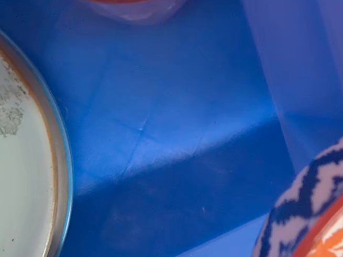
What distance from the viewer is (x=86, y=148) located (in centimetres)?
23.7

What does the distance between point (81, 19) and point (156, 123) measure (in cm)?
7.5

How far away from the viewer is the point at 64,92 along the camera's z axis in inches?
9.18

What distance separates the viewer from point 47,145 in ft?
0.64

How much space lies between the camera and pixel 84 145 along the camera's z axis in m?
0.24

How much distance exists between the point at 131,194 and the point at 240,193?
0.07m

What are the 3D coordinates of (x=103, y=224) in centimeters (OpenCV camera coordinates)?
(-3.9, 5.6, 24.1)

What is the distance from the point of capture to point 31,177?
20.1cm

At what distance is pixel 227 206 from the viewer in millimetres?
243

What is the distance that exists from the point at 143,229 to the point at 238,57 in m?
0.12

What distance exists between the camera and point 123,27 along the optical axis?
0.23 meters

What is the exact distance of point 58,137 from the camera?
0.20 m

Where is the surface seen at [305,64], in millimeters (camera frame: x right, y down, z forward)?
(70, -31, 173)

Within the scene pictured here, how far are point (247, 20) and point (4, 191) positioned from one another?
168 millimetres

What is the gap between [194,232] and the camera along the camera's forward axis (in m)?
0.24

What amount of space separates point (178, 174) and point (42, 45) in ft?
0.36

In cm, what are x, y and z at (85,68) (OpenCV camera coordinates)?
(-4.9, -3.5, 23.2)
